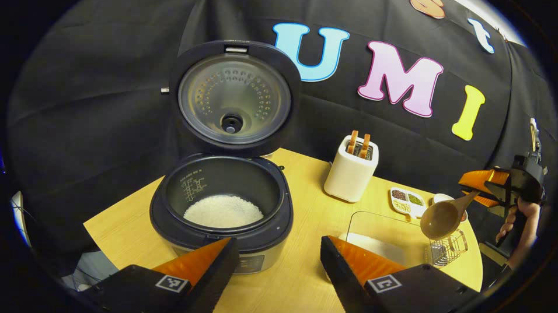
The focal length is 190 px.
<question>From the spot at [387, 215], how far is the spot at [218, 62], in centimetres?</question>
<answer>Estimated: 63.9 centimetres.</answer>
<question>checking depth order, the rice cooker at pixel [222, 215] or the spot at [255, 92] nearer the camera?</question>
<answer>The spot at [255, 92] is nearer the lens.</answer>
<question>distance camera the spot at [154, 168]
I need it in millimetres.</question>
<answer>The depth is 890 millimetres.</answer>
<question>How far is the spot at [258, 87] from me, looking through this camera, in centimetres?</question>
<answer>That's 30.0 centimetres.</answer>
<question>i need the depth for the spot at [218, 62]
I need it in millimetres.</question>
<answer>It's about 249 millimetres away.</answer>
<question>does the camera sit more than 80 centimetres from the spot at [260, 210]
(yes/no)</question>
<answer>No.</answer>
